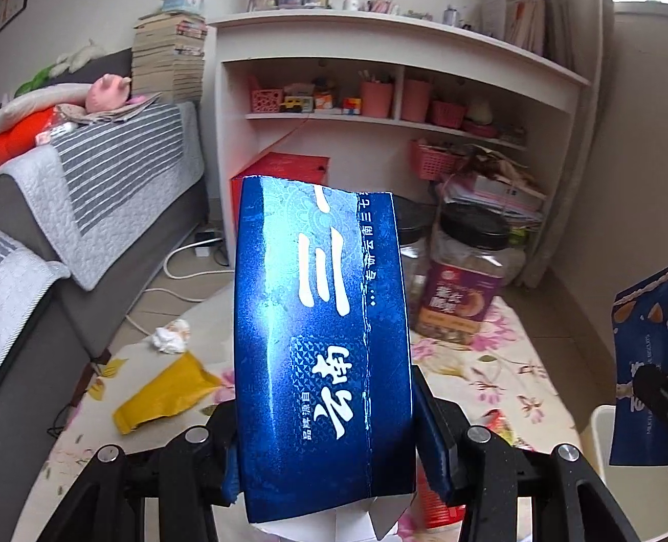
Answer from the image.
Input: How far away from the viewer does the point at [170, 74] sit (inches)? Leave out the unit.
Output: 28.9
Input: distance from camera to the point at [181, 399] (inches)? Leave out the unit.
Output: 11.4
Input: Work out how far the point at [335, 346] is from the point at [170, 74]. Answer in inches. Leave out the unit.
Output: 40.7
